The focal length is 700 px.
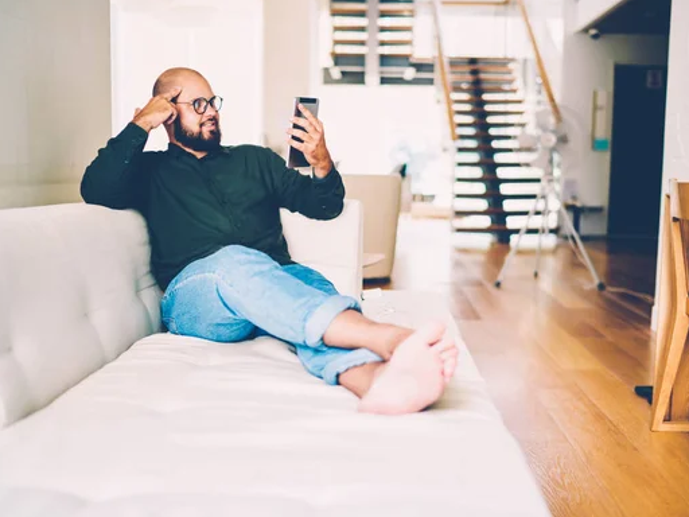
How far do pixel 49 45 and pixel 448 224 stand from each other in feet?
29.0

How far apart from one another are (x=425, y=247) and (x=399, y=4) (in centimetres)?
539

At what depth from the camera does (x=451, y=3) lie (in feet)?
36.7

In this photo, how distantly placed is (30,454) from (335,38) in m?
10.7

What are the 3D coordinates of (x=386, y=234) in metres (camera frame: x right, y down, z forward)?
(0.32, -0.18, 5.30)

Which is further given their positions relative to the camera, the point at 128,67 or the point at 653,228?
the point at 653,228

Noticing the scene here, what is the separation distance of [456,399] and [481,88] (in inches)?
360

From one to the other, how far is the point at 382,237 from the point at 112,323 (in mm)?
3708

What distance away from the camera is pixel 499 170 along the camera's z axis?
9.52 m

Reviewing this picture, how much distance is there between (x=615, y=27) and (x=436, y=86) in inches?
107

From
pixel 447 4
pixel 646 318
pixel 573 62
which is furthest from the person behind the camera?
pixel 447 4

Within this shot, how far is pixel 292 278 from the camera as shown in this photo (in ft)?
5.14

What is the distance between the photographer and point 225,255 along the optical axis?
1654 mm

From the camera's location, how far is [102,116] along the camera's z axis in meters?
2.54

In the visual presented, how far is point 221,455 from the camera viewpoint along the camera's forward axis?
1083 mm

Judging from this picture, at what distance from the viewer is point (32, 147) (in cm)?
202

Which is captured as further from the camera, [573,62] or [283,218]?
[573,62]

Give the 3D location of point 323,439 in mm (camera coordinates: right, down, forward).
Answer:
(-34, 296, 1148)

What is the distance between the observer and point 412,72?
11.7 metres

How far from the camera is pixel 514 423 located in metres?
2.33

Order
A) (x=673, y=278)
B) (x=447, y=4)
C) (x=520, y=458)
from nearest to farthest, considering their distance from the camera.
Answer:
1. (x=520, y=458)
2. (x=673, y=278)
3. (x=447, y=4)

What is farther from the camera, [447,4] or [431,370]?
[447,4]

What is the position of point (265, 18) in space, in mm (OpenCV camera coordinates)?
(-698, -2133, 6231)
